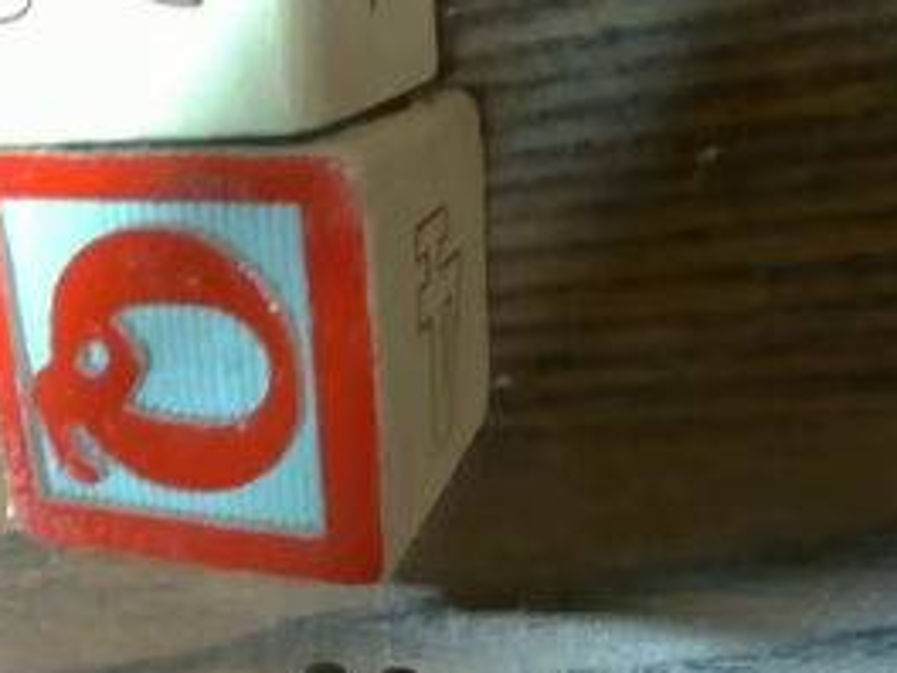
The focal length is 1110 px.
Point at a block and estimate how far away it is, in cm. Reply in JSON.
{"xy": [225, 290], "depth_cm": 7.1}
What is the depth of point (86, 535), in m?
0.081
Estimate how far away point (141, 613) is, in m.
0.122
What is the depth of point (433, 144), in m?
0.081
